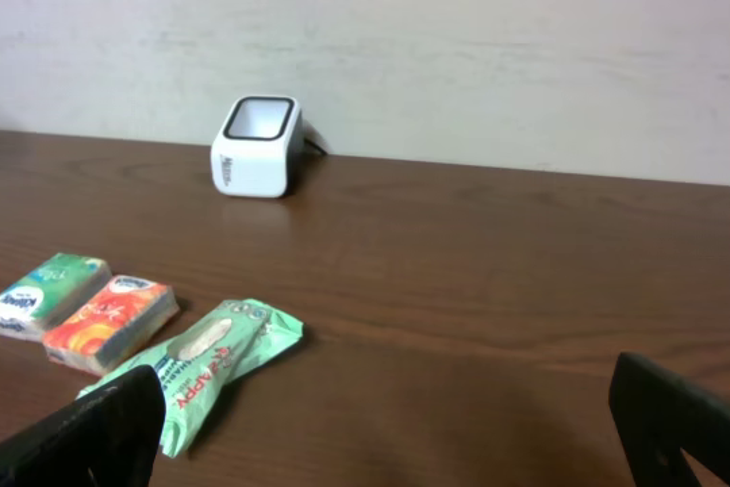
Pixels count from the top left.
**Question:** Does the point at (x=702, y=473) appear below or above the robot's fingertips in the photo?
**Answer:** below

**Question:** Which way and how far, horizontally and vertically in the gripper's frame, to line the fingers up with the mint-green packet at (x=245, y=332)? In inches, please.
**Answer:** 3.5 inches to the left and 4.1 inches down

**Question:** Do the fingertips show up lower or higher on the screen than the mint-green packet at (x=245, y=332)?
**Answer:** lower

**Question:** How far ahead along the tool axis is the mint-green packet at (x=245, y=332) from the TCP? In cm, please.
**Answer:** 16.8 centimeters

